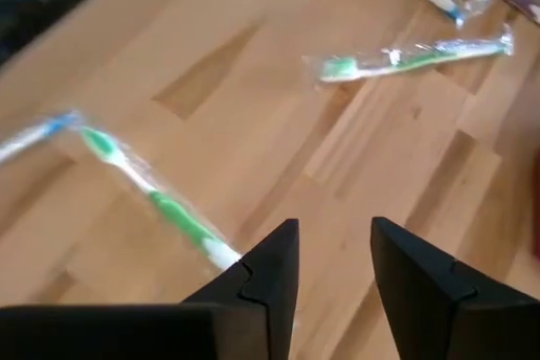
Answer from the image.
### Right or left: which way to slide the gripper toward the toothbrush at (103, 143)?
left

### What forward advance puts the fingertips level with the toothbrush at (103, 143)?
0.137 m

